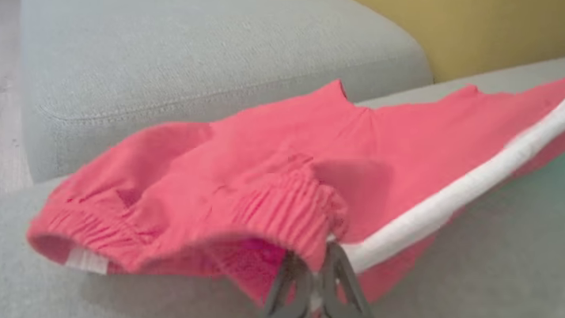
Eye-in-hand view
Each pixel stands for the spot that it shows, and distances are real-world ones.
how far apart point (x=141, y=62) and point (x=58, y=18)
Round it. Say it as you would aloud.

twenty-three centimetres

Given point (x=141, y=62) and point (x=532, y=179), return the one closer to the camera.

point (x=532, y=179)

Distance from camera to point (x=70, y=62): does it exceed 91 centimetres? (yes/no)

no

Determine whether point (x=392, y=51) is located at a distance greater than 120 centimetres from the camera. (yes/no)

no

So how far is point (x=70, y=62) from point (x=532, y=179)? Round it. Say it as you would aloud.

fifty-one centimetres

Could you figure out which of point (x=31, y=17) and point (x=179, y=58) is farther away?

point (x=31, y=17)

